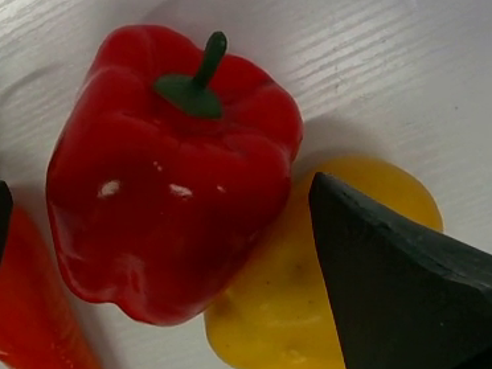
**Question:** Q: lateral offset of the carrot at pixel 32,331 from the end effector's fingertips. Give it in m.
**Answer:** Best guess: 0.052 m to the left.

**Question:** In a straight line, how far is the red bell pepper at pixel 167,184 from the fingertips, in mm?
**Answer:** The gap is 8 mm.

